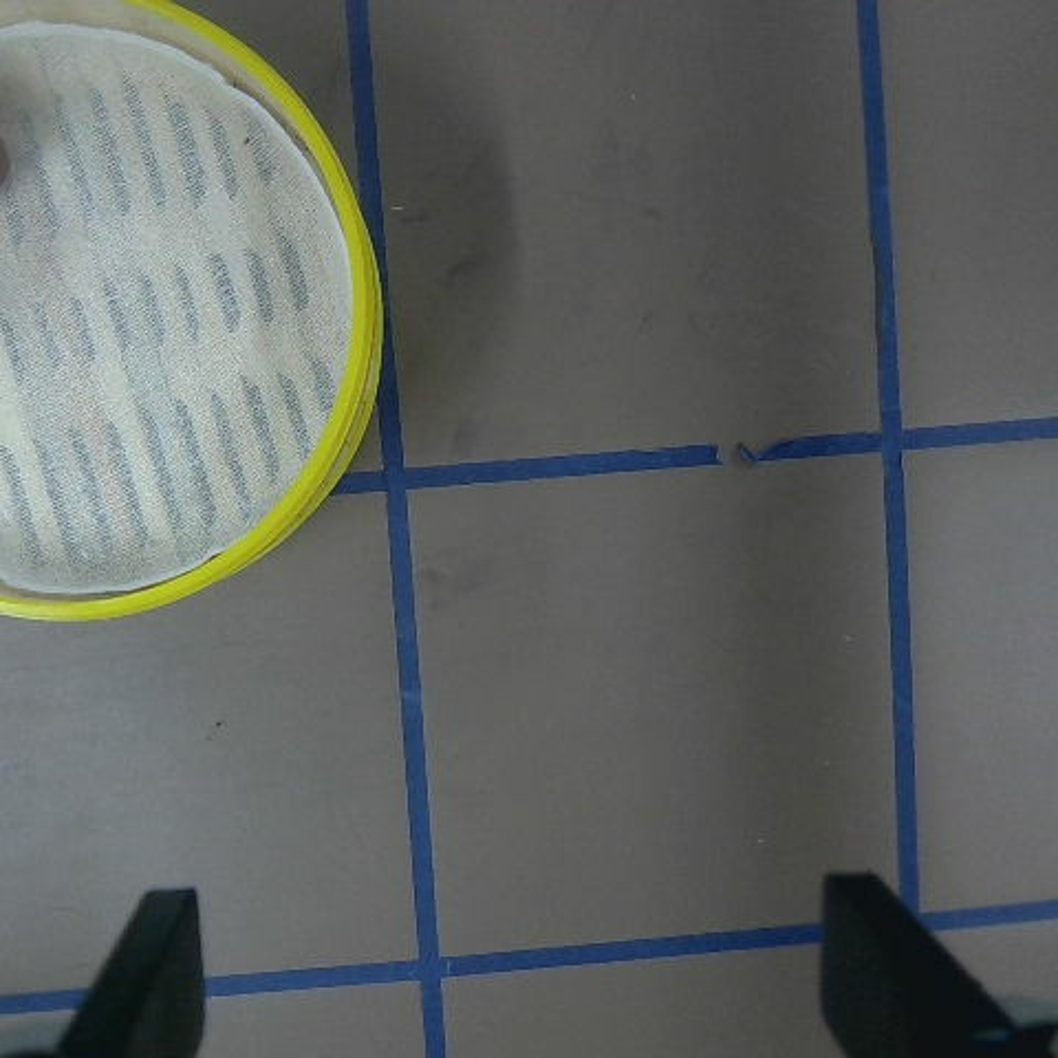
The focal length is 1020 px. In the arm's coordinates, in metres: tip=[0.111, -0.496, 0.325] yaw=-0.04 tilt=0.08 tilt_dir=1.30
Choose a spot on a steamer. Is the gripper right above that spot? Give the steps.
Steamer: pixel (60, 309)
Going straight down, the gripper lands at: (444, 642)
Error right in the picture ≈ -0.152 m
Error up in the picture ≈ 0.146 m
Picture right, in the arm's axes = (cos(yaw), sin(yaw)) = (cos(-0.04), sin(-0.04)) = (0.999, -0.040)
Picture up, in the arm's axes = (-sin(yaw), cos(yaw)) = (0.040, 0.999)
Move = error right × picture right + error up × picture up = -0.152 × (0.999, -0.040) + 0.146 × (0.040, 0.999) = (-0.146, 0.152) m
Target = tip + move = (0.111, -0.496) + (-0.146, 0.152) = (-0.035, -0.344) m
Length of the move = √((-0.146)² + 0.152²) = 0.211 m
Lined up (within 0.02 m)? 0.211 ≥ 0.02, so no
